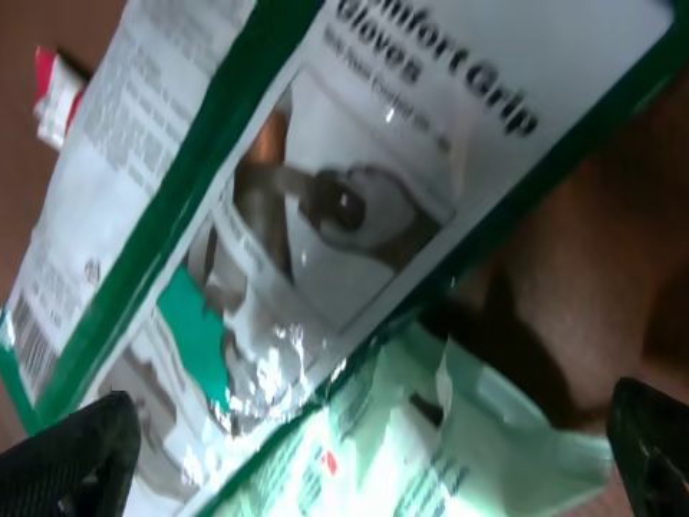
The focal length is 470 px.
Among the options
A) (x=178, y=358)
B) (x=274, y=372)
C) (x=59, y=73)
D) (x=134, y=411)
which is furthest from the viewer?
(x=59, y=73)

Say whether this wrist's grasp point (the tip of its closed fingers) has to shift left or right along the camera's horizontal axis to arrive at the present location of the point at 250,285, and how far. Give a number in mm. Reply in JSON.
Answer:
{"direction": "left", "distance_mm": 28}

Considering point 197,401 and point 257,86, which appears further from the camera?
point 197,401

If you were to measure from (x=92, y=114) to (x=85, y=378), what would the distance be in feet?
0.302

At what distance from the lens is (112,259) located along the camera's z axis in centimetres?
15.5

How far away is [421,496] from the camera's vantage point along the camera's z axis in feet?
0.343

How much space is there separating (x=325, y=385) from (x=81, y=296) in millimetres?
106

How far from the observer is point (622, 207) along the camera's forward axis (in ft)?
0.344

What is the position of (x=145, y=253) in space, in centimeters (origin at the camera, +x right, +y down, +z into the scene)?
(-6.1, -0.2, 14.5)

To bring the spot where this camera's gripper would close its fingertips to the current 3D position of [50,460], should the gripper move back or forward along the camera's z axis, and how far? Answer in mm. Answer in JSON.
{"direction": "back", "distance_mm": 23}

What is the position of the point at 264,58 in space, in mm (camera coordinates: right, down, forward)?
(-19, -49, 113)

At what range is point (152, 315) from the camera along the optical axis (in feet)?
0.479

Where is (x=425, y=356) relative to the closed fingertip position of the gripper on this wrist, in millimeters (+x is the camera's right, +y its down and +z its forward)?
(16, -11, 17)

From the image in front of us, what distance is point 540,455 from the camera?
10.4 cm

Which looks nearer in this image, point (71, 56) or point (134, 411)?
point (134, 411)

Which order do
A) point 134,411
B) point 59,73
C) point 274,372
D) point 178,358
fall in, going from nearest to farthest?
point 134,411 → point 274,372 → point 178,358 → point 59,73

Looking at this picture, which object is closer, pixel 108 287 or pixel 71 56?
pixel 108 287

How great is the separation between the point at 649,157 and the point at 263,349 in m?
0.102

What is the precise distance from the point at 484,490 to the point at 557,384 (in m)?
0.035

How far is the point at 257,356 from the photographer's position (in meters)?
0.122

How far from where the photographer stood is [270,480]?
12.7 cm

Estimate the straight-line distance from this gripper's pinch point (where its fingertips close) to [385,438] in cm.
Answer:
1.7

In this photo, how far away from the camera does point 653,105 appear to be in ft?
0.326

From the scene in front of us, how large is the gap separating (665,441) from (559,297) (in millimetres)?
44

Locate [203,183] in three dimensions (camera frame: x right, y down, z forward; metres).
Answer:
(-0.038, -0.021, 0.128)

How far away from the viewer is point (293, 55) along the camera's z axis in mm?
108

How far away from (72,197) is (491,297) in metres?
0.143
